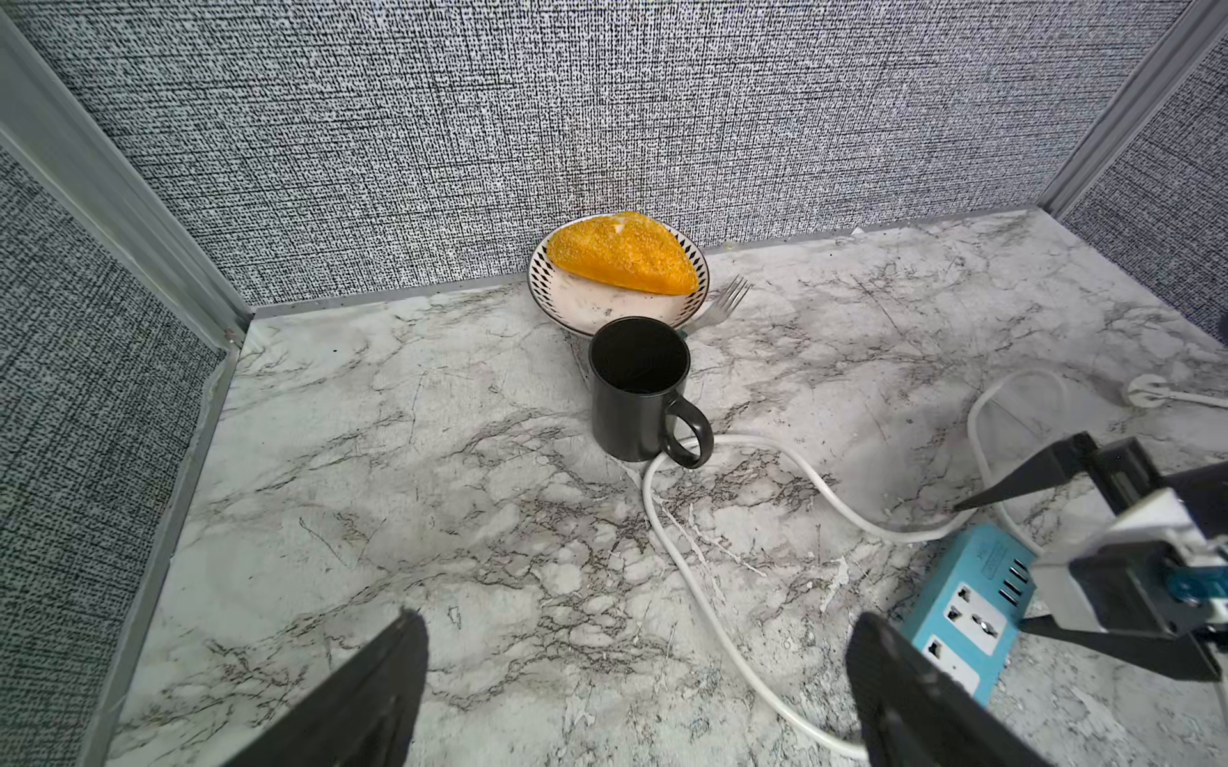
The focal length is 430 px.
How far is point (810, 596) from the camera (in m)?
0.332
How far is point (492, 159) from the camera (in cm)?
46.3
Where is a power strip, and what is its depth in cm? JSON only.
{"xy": [961, 627], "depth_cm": 29.1}
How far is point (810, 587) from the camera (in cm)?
33.6
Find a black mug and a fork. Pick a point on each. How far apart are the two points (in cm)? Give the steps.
Black mug: pixel (637, 353), depth ≈ 37.5 cm
Fork: pixel (723, 307), depth ≈ 51.0 cm
Gap in the image plane ≈ 12.2 cm
Depth gap = 51.0 − 37.5 = 13.5 cm
Straight-line distance = √(gap in the image plane² + depth gap²) = √(12.2² + 13.5²) = 18.2 cm
